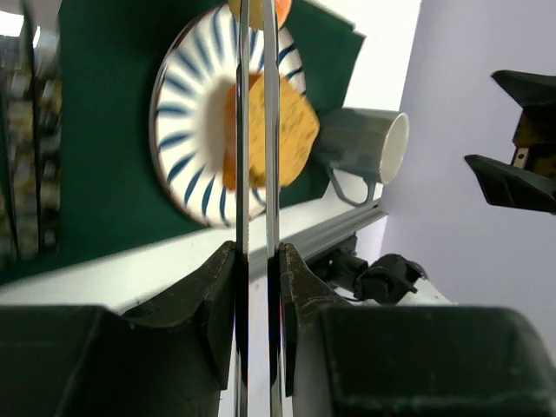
distance from camera to the spot at pixel (544, 195) ... 12 inches
distance from camera to the spot at pixel (354, 248) ... 28 inches
distance from camera to the spot at pixel (476, 101) ... 27 inches
